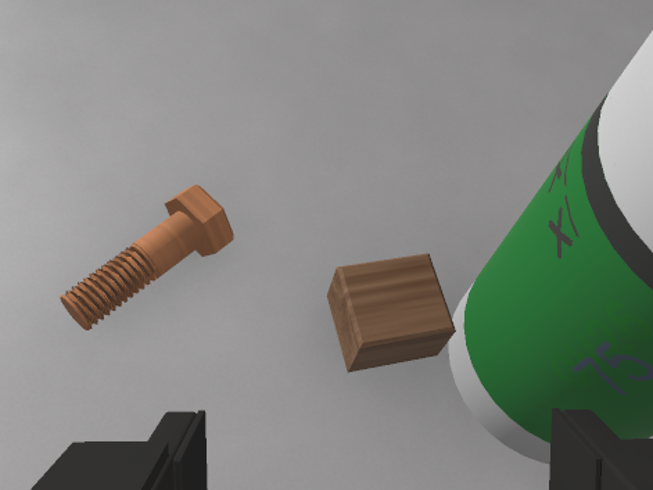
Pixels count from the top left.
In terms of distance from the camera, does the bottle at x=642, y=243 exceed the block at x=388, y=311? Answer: No
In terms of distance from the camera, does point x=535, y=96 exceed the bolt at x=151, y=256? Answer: Yes
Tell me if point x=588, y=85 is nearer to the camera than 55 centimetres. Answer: Yes
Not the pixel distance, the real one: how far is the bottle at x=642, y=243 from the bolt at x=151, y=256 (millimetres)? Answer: Around 124 millimetres.
